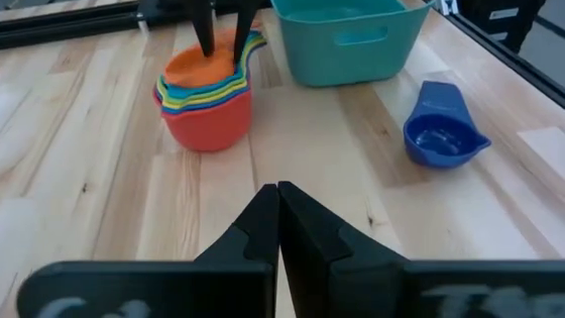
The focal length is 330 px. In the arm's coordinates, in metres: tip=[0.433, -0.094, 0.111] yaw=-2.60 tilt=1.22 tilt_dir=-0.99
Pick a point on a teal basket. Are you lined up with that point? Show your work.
Teal basket: pixel (348, 29)
Spot straight below the gripper: below the picture
Error right in the picture ≈ 0.075 m
Error up in the picture ≈ 0.206 m
Picture right, in the arm's axes = (cos(yaw), sin(yaw)) = (cos(-2.60), sin(-2.60)) = (-0.857, -0.516)
Picture up, in the arm's axes = (-sin(yaw), cos(yaw)) = (0.516, -0.857)
Move = error right × picture right + error up × picture up = 0.075 × (-0.857, -0.516) + 0.206 × (0.516, -0.857) = (0.042, -0.215) m
New position = tip + move = (0.433, -0.094) + (0.042, -0.215) = (0.475, -0.309) m
Length of the move = √(0.042² + (-0.215)²) = 0.219 m
Lined up (within 0.02 m)? 0.219 ≥ 0.02, so no
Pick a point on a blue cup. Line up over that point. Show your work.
Blue cup: pixel (442, 138)
Spot straight below the gripper: below the picture
Error right in the picture ≈ 0.134 m
Error up in the picture ≈ 0.125 m
Picture right, in the arm's axes = (cos(yaw), sin(yaw)) = (cos(-2.60), sin(-2.60)) = (-0.857, -0.516)
Picture up, in the arm's axes = (-sin(yaw), cos(yaw)) = (0.516, -0.857)
Move = error right × picture right + error up × picture up = 0.134 × (-0.857, -0.516) + 0.125 × (0.516, -0.857) = (-0.050, -0.176) m
New position = tip + move = (0.433, -0.094) + (-0.050, -0.176) = (0.383, -0.270) m
Length of the move = √((-0.050)² + (-0.176)²) = 0.183 m
Lined up before the move (within 0.02 m)? 0.183 ≥ 0.02, so no
